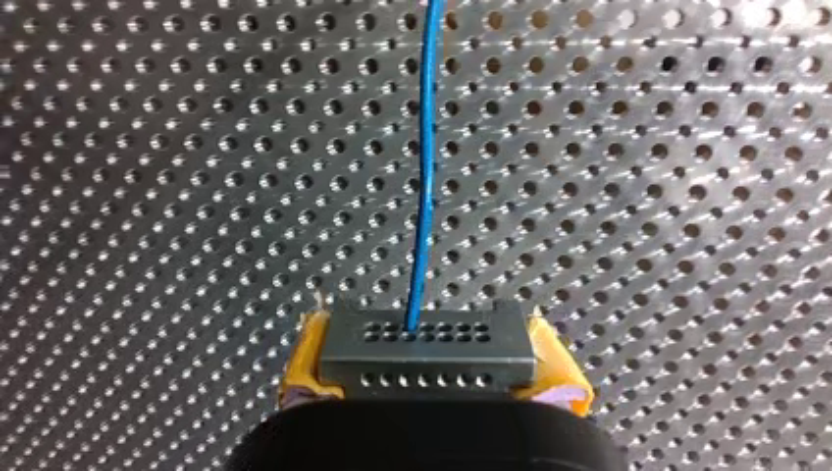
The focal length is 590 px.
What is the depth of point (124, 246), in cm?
35.4
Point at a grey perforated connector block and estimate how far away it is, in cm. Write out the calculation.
Pixel: (466, 356)
Edges: (322, 349), (532, 349)
Apparent span = 532 - 322 = 210 px
True span ≈ 4.3 cm
Depth = focal length × true span / apparent span = 590 × 4.3 / 210 = 12.1 cm
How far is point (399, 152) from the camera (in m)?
0.305
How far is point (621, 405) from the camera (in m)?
0.341
